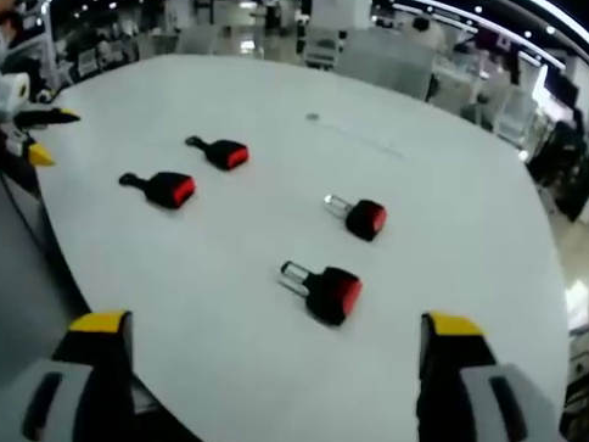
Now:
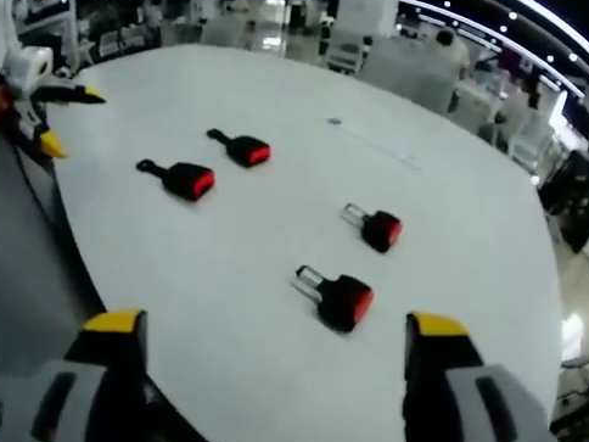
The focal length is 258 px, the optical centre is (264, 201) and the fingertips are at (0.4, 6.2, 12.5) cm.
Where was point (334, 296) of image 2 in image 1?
[321, 289]
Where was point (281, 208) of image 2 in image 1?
[263, 207]
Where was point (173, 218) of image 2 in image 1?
[156, 227]
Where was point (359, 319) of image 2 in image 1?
[349, 311]
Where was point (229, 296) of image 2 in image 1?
[215, 298]
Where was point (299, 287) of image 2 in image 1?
[285, 283]
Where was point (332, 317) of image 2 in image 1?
[321, 310]
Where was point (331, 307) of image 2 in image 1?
[319, 300]
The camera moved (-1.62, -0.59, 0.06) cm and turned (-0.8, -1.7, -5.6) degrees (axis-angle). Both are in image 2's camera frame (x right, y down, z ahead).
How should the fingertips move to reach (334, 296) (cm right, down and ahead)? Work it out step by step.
Match in image 1: (321, 289)
Lens distortion: too large to triangulate
Depth by eye ~ 23.7 cm
Right of the camera ~ 7.0 cm
Down from the camera ~ 9.5 cm
From the fingertips = (right, down, depth) - fingertips = (7.0, 9.5, 23.7) - (0.4, 6.2, 12.5) = (6.6, 3.3, 11.2) cm
Between the fingers? no
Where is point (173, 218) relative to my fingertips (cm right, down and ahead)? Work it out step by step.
Match in image 1: (156, 227)
Lens distortion: too large to triangulate
Depth by eye ~ 32.7 cm
Right of the camera ~ -12.1 cm
Down from the camera ~ 2.3 cm
From the fingertips = (right, down, depth) - fingertips = (-12.1, 2.3, 32.7) - (0.4, 6.2, 12.5) = (-12.5, -3.9, 20.2) cm
Between the fingers? no
